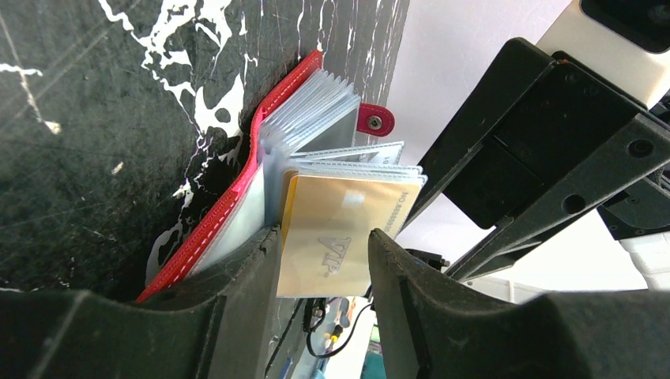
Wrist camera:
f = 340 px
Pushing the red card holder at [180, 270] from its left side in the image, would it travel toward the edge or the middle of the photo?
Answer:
The middle.
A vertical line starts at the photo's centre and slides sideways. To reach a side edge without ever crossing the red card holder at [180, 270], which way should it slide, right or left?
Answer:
Right.
